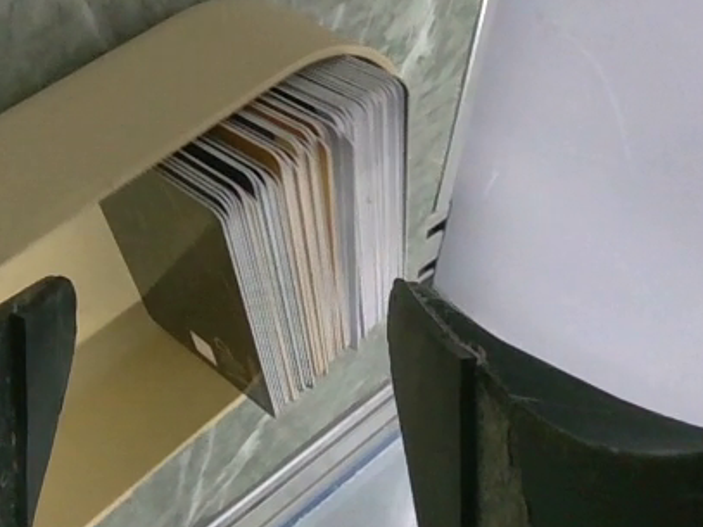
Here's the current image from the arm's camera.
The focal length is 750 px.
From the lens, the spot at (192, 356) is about 9 inches away.
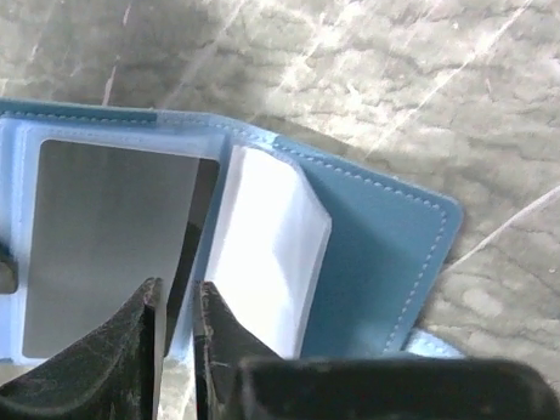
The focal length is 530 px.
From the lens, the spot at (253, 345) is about 4 inches away.
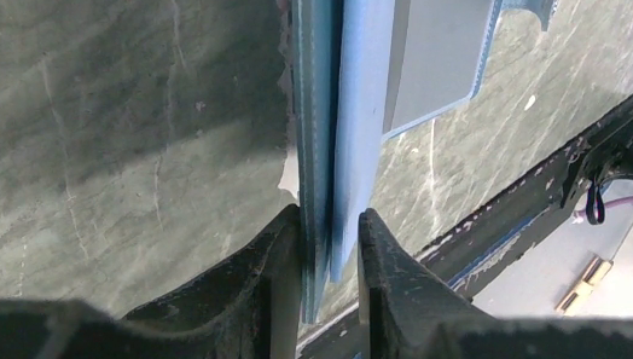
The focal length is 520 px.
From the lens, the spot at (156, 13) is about 5 inches away.
